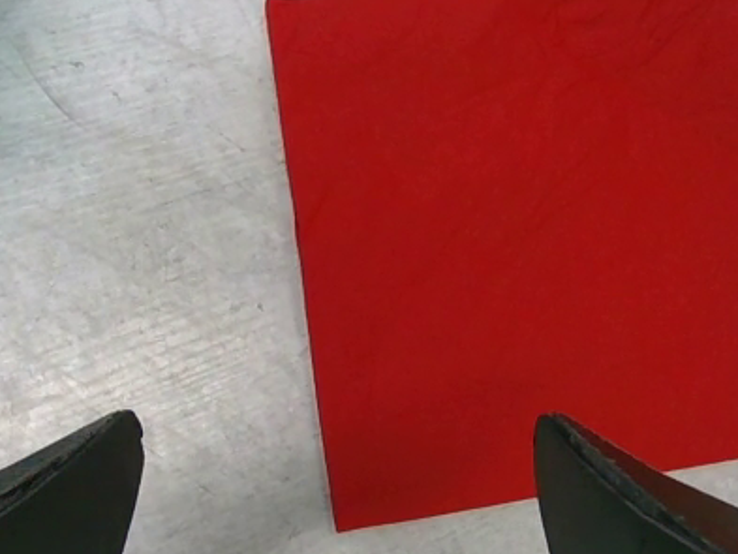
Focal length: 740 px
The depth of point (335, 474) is 25 centimetres.
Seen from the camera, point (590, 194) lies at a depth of 30 centimetres.
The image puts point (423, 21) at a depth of 30 centimetres.
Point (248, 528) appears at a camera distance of 24 centimetres.
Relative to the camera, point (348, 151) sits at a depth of 28 centimetres.
